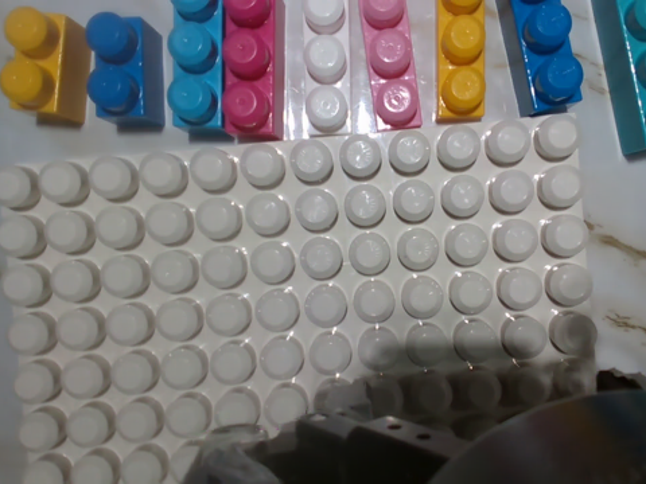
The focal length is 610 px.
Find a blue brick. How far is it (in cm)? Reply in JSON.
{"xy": [127, 78], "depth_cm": 37.7}
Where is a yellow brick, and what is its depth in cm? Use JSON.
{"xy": [462, 92], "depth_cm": 38.8}
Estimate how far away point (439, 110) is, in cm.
40.8
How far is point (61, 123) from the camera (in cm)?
42.2
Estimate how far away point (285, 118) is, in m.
0.419
